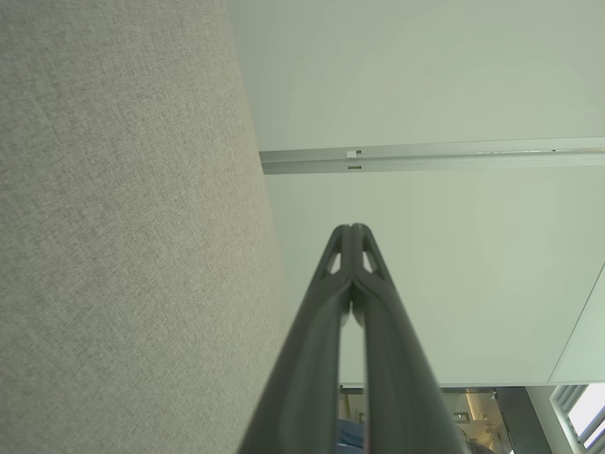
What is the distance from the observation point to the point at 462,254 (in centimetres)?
86.3

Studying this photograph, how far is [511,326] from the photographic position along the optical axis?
992 millimetres

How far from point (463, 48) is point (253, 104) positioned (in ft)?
1.556

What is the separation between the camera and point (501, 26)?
0.545m

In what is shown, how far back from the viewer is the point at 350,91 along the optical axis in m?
0.665

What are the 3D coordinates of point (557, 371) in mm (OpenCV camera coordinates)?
(1012, 580, 1092)

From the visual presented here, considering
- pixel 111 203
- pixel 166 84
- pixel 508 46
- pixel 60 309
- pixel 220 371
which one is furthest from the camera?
pixel 508 46

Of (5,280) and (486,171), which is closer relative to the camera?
(5,280)

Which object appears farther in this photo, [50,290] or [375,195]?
[375,195]

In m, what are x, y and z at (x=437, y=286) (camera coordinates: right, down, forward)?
(0.435, 0.190, 0.943)

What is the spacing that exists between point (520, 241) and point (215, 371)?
2.875ft

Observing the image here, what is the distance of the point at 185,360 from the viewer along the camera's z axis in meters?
0.255

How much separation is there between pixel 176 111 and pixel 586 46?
0.792 m

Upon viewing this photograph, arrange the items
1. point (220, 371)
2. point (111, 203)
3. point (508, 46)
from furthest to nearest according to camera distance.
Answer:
point (508, 46) → point (220, 371) → point (111, 203)

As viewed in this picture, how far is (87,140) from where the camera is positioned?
17.3cm

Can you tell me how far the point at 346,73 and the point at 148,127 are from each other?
54.5 cm

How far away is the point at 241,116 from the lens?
38.4 centimetres

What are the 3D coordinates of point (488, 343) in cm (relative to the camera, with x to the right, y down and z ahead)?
(67.9, 42.8, 105.0)

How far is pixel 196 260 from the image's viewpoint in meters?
0.270

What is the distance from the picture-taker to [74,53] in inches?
6.41

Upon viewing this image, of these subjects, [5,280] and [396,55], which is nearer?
[5,280]

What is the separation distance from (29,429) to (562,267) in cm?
113.9

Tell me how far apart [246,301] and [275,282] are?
12.9 centimetres
